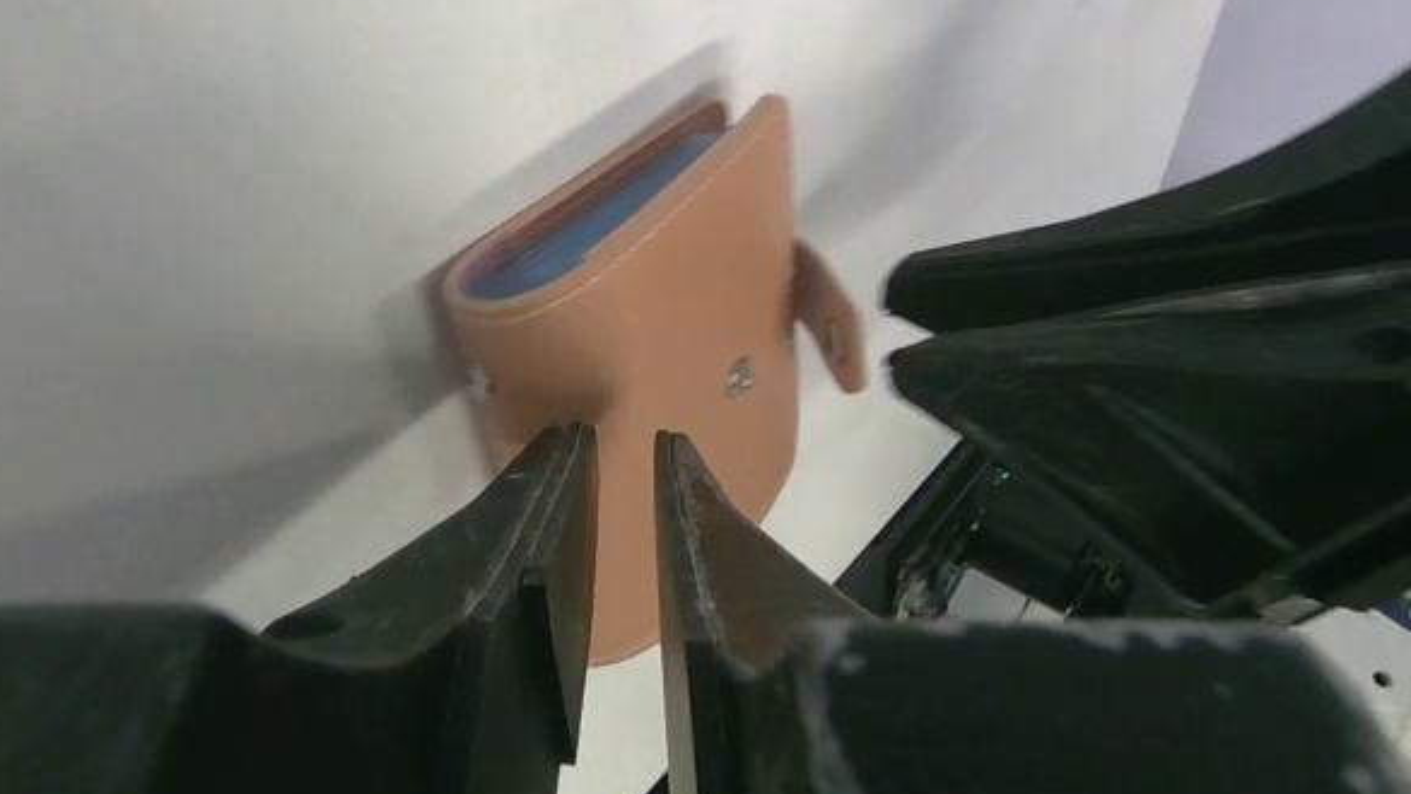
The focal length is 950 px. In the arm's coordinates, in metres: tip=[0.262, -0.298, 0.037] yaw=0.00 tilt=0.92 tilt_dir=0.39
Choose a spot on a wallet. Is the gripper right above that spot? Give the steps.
Wallet: at (630, 310)
Going straight down, the gripper lands at: (565, 410)
Gap right in the image ≈ 0.014 m
Gap up in the image ≈ 0.014 m
Image right, in the arm's axes = (cos(yaw), sin(yaw)) = (cos(0.00), sin(0.00)) = (1.000, 0.000)
Image up, in the arm's axes = (-sin(yaw), cos(yaw)) = (0.000, 1.000)
Move = gap right × image right + gap up × image up = 0.014 × (1.000, 0.000) + 0.014 × (0.000, 1.000) = (0.014, 0.014) m
Goal = tip + move = (0.262, -0.298) + (0.014, 0.014) = (0.276, -0.284) m
Distance to move = √(0.014² + 0.014²) = 0.01980 m
Lined up (within 0.02 m)? 0.01980 < 0.02, so yes
